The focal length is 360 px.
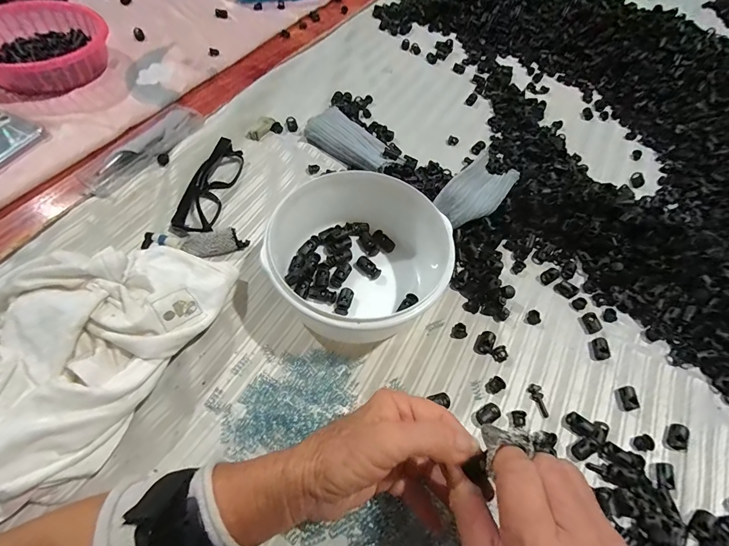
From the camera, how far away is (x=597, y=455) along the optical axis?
1.014 feet

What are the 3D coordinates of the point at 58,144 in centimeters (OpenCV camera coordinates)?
(-38.8, -16.3, 45.8)

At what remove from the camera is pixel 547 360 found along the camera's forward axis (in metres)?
0.351

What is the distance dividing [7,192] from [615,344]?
67.5 centimetres

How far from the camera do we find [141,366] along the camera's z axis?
281 millimetres

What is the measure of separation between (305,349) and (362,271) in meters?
0.099

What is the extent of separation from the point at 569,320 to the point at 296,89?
0.479m

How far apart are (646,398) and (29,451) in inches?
19.44

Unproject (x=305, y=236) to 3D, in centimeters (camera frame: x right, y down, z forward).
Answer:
(-6.3, -3.9, 38.3)

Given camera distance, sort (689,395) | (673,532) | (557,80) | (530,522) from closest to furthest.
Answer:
1. (530,522)
2. (673,532)
3. (689,395)
4. (557,80)

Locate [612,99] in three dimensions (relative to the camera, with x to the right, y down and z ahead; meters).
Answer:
(0.400, -0.280, 0.583)

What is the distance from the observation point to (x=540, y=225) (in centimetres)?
41.1

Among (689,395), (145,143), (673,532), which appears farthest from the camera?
(145,143)

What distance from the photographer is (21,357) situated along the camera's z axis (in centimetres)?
27.2

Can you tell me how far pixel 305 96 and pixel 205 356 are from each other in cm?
39.9

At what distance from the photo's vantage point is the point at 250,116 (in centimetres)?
49.5

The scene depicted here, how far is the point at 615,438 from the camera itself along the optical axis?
12.49 inches

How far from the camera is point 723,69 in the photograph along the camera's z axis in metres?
0.545

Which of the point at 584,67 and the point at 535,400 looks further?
the point at 584,67

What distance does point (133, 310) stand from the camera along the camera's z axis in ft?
0.949

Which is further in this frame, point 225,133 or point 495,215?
point 225,133

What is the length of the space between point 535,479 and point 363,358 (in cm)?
17.3

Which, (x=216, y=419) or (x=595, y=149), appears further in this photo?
(x=595, y=149)
